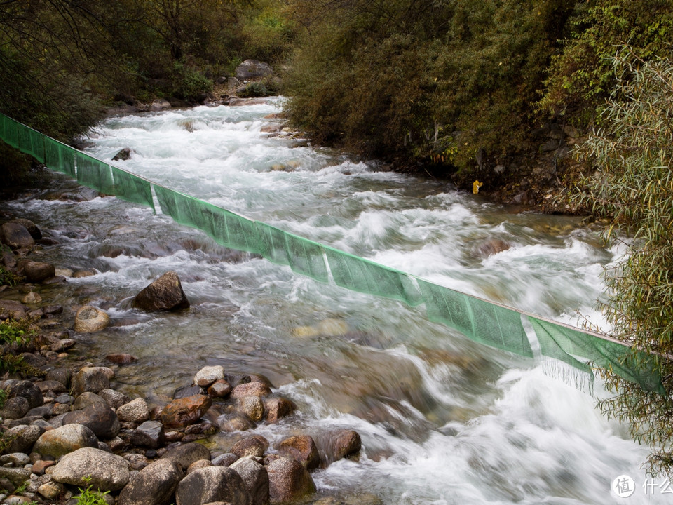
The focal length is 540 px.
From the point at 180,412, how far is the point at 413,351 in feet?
11.3

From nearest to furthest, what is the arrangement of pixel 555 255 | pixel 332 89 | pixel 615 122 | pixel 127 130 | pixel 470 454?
pixel 615 122, pixel 470 454, pixel 555 255, pixel 332 89, pixel 127 130

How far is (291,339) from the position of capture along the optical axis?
7.98 m

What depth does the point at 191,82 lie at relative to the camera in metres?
31.1

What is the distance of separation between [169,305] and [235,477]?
4349 mm

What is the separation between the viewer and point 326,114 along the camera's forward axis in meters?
18.9

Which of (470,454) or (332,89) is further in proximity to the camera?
(332,89)

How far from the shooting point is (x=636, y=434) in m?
4.86

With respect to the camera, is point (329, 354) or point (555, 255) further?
point (555, 255)

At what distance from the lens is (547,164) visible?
1370 cm

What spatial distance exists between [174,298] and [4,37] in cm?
951

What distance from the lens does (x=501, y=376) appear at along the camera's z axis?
7.43m

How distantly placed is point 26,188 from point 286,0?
13.6m

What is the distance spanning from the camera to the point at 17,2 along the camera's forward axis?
10335 mm

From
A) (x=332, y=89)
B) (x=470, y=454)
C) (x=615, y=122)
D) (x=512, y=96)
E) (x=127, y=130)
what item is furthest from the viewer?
(x=127, y=130)

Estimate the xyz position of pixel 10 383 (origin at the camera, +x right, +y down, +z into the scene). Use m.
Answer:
(-3.40, 1.37, 5.74)

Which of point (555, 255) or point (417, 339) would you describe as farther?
point (555, 255)

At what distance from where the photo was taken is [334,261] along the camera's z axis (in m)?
6.93

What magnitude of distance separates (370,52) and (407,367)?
11.8 meters

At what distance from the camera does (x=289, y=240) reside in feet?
24.5

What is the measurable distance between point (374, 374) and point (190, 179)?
11.3 meters

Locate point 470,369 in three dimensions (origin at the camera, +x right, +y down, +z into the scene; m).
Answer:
(1.90, 1.66, 7.56)

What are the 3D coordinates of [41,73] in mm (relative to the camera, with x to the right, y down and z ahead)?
(-6895, -4168, 12817)
